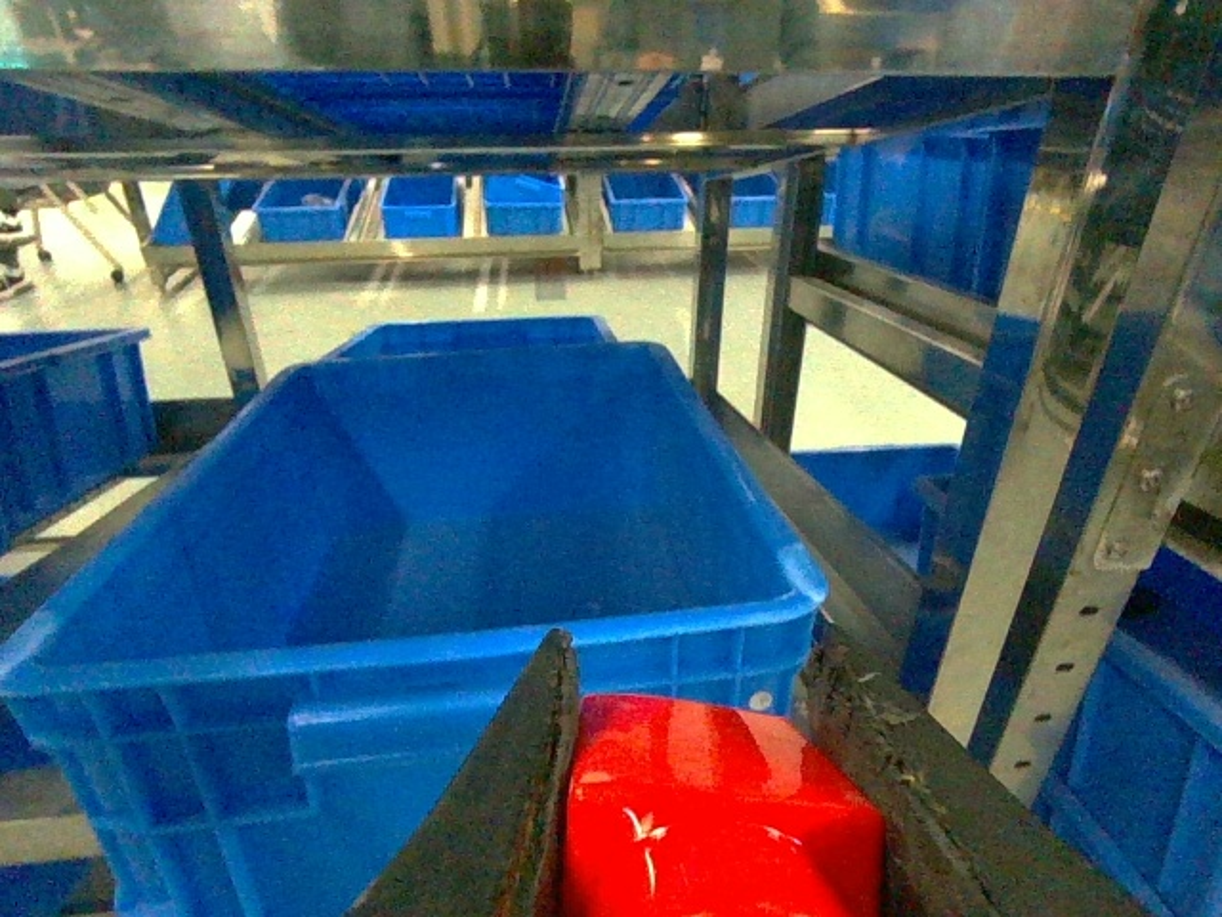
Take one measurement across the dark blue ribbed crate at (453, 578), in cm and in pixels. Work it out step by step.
Real span ≈ 35.6 cm
Endpoints: (53, 759), (733, 452)
Apparent span = √((733 - 53)² + (759 - 452)²) = 746 px
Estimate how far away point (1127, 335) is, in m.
0.39
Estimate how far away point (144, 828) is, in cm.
30.4
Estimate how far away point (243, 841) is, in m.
0.32
